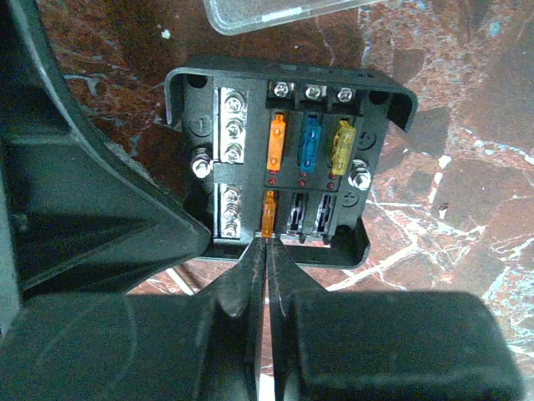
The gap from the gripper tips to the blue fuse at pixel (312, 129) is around 6 cm.
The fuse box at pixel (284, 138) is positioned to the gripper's right.
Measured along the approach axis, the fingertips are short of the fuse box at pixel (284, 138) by 2 cm.
